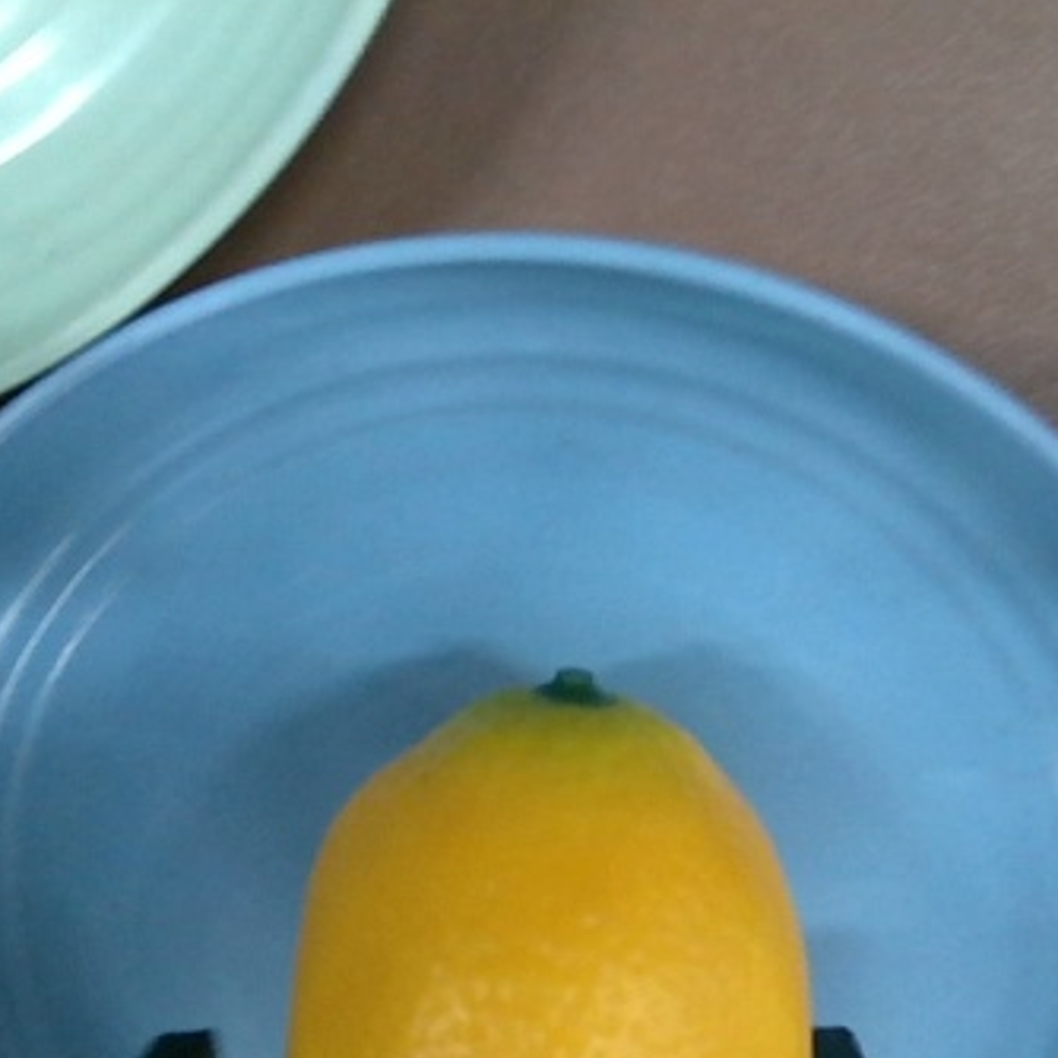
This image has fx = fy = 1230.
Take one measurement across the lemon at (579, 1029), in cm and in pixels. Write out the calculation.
Physical span: about 5.7 cm
Endpoints: (289, 1029), (812, 1029)
Span in the image = 812 - 289 = 523 px
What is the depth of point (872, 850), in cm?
17.0
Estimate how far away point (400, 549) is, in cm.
16.4
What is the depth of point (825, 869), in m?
0.171
